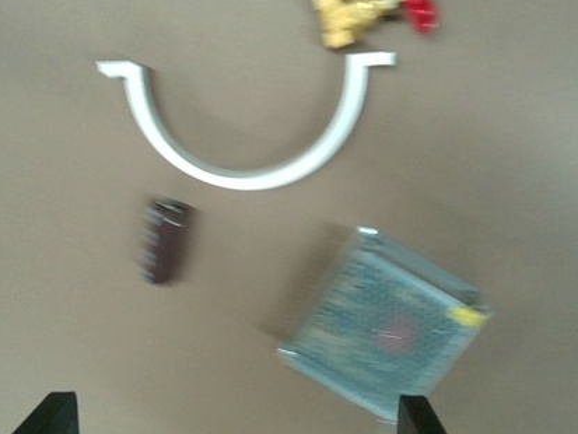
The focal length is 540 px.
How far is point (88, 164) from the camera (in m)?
0.423
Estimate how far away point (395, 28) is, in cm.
36.8
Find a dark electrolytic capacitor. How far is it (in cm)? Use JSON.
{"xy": [165, 213], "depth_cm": 40.6}
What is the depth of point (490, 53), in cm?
36.8
